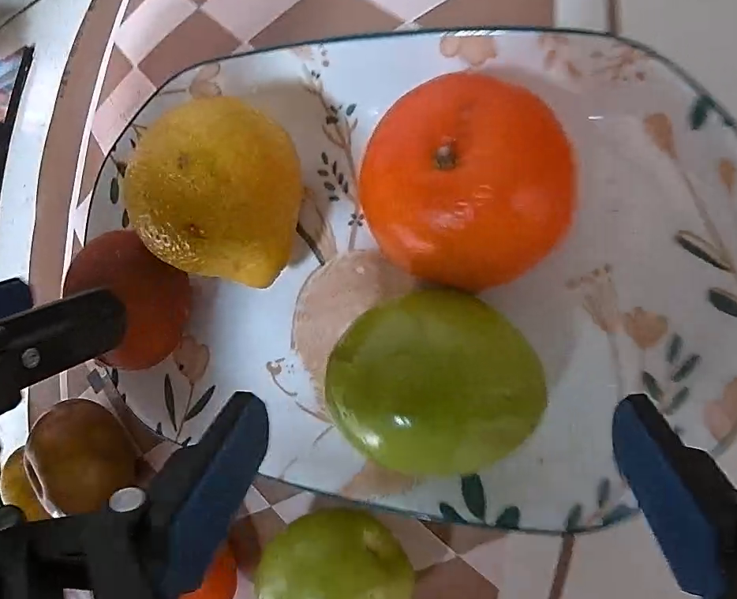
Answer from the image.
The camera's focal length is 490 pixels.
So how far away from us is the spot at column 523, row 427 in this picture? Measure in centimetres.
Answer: about 12 centimetres
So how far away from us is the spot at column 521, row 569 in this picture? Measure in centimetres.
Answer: about 16 centimetres
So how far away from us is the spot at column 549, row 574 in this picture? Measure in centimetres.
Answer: about 16 centimetres
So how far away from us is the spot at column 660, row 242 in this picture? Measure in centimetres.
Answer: about 13 centimetres
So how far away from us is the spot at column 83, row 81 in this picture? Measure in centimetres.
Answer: about 26 centimetres
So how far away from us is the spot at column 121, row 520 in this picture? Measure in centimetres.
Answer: about 7 centimetres
